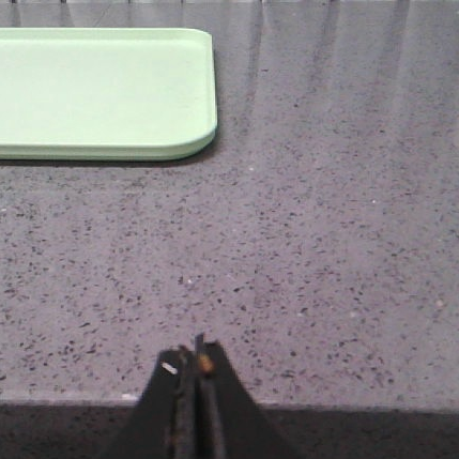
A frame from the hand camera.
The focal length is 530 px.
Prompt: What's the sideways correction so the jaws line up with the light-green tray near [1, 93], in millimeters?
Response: 139 millimetres to the left.

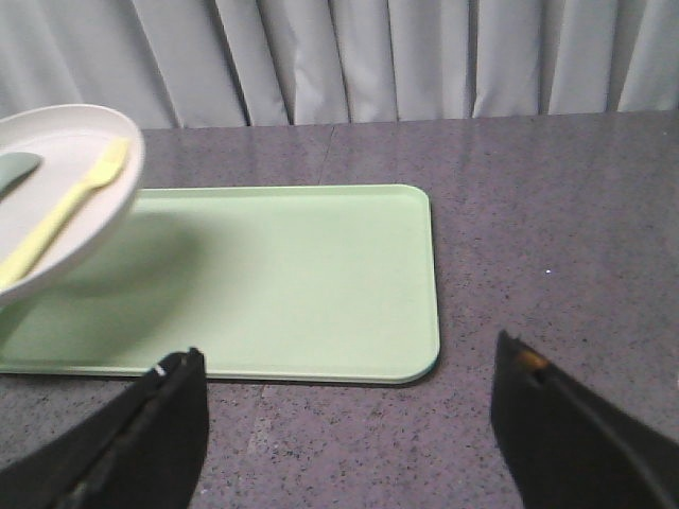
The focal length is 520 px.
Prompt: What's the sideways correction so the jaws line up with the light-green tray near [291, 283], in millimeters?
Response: 46 millimetres to the left.

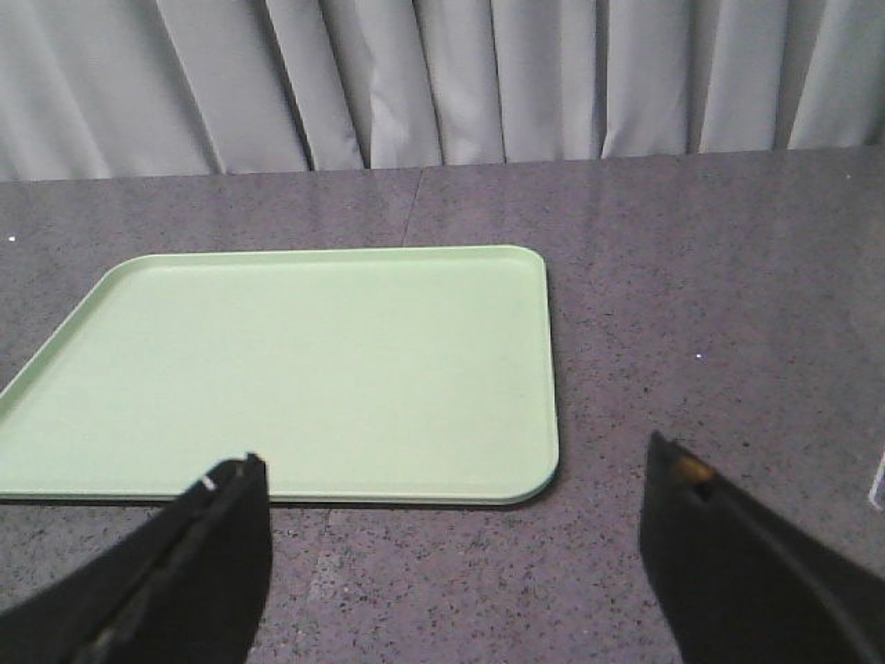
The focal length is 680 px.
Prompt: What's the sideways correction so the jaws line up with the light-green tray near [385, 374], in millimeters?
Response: 42 millimetres to the left.

